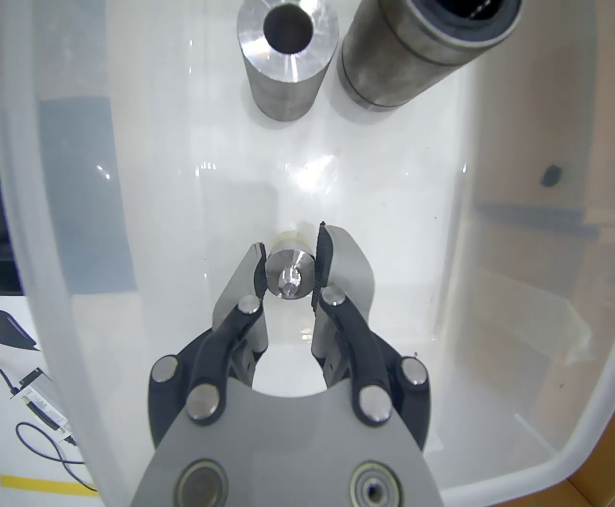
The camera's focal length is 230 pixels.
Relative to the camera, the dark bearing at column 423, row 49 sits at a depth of 7.3 cm.
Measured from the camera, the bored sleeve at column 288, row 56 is 8.2 cm away.
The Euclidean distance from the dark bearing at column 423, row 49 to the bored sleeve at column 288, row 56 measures 4.7 cm.
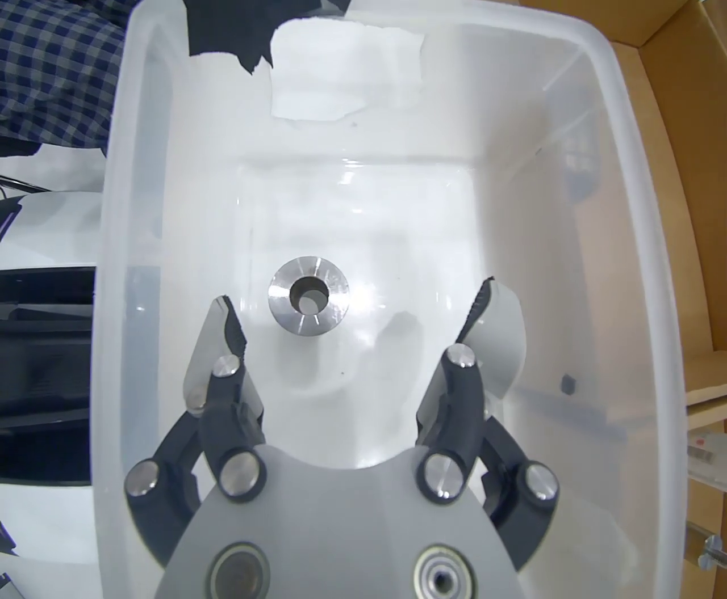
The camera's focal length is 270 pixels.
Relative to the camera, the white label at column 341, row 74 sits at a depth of 12.5 cm.
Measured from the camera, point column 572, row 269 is 12.6 cm away.
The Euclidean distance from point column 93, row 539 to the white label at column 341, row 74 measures 62.6 cm.
